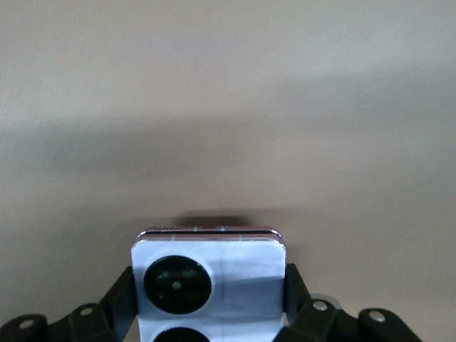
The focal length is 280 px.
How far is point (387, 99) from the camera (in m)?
0.150
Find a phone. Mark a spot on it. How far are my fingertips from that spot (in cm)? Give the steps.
Where the fingertips would meet: at (211, 272), depth ~ 16.4 cm
Phone: at (209, 281), depth ~ 12.3 cm
Forward = object depth - fingertip depth = 12.3 - 16.4 = -4.1 cm
Right of the fingertips ~ 0.2 cm
Down from the fingertips ~ -1.1 cm
Distance = sqrt(forward**2 + right**2 + down**2) = sqrt((-4.1)**2 + 0.2**2 + (-1.1)**2) = 4.2 cm
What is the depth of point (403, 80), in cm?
14.8
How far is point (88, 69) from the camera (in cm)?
14.4
